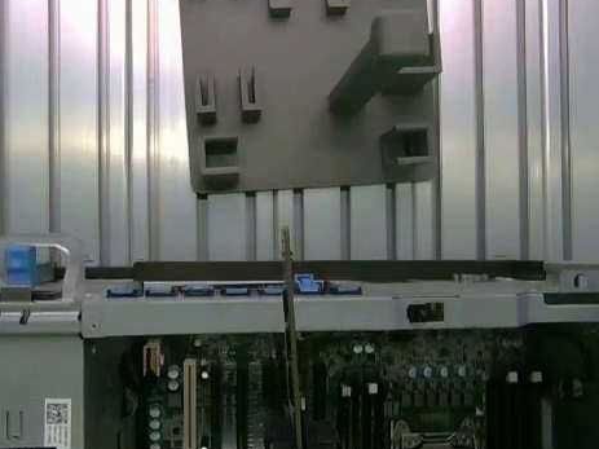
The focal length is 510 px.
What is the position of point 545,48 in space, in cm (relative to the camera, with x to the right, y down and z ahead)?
(21.6, -15.4, 46.8)

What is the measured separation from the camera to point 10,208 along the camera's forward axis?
39.7 cm

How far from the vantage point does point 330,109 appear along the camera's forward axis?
0.43 m

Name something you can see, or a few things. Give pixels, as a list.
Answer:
- ram (293,357)

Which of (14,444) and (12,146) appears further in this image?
(12,146)

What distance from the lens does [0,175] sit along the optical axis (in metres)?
0.40

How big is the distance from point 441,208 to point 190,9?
26.7 centimetres

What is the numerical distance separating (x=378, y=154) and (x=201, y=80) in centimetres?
15.7

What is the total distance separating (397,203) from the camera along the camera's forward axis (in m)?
0.44

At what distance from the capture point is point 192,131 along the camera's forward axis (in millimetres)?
415

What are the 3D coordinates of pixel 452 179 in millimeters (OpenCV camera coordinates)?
(130, -38, 449)

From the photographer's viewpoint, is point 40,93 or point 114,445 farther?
point 40,93

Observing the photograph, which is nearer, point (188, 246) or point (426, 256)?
point (188, 246)

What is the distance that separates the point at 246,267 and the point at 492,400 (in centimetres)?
23.0

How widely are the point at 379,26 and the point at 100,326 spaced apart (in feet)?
0.73

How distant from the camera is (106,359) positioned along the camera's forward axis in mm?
292

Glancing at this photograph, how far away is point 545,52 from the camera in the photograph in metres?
0.47

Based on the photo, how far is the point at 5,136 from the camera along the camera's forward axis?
400 mm
